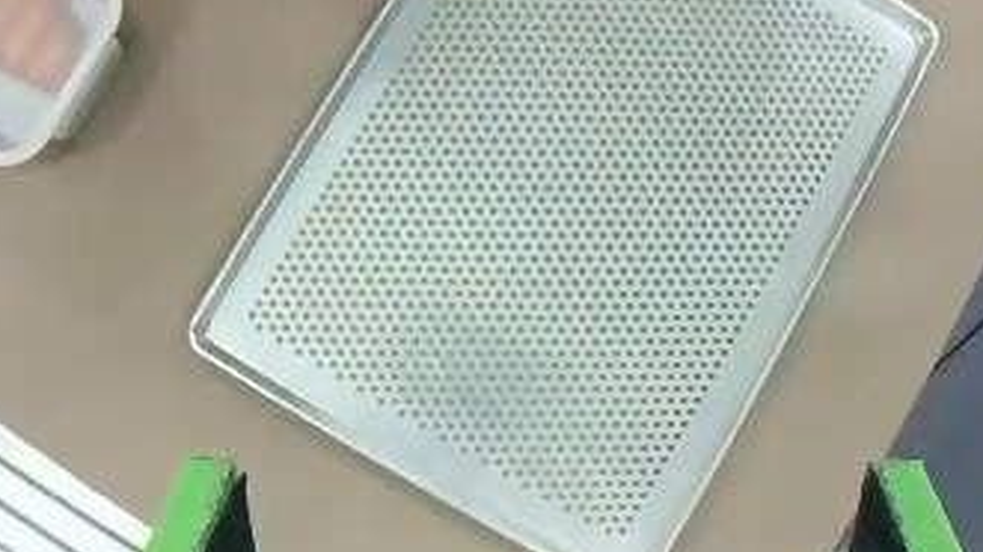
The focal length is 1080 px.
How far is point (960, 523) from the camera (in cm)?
151.8
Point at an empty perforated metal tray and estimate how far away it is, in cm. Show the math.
Location: (577, 179)
Edges: (351, 60), (796, 321)
Span in the image = sqrt((796 - 351)^2 + (321 - 60)^2) = 516 px
Real span ≈ 31.0 cm
Distance = focal length * real span / span in the image = 1080 * 31.0 / 516 = 64.9 cm
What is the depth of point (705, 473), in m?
0.608
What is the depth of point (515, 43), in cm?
64.4
